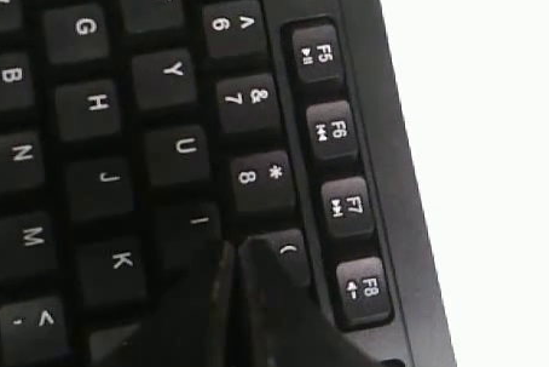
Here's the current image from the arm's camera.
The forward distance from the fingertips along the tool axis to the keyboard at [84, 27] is 0.044 m.
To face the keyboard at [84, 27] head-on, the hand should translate 0.036 m left and 0.050 m up.
